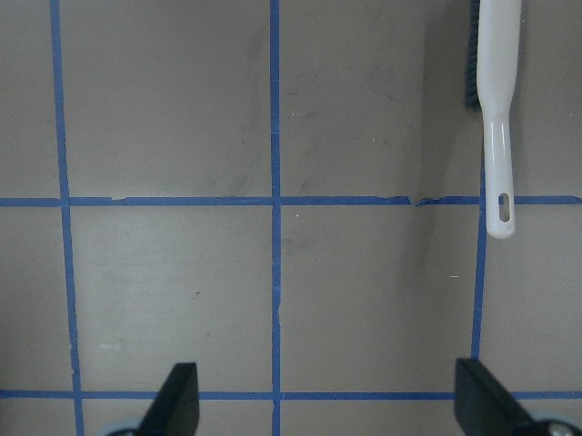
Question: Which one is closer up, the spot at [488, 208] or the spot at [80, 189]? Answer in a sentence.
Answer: The nearer to the camera, of the spot at [488, 208] and the spot at [80, 189], is the spot at [488, 208].

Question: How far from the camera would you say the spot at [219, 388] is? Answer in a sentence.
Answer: From where the picture was taken, the spot at [219, 388] is about 51.5 cm away.

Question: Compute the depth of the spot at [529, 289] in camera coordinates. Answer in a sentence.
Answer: From the lens, the spot at [529, 289] is about 49.4 cm away.

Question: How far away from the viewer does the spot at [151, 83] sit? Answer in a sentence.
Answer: The camera sees the spot at [151, 83] at a depth of 46.8 cm.

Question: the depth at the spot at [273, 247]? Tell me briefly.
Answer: The depth of the spot at [273, 247] is 49.1 cm.

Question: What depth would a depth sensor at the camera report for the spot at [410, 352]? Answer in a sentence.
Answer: From the viewpoint of this photo, the spot at [410, 352] is 50.6 cm away.

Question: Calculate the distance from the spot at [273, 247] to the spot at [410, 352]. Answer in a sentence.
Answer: The segment joining the spot at [273, 247] and the spot at [410, 352] has a length of 20.8 cm.

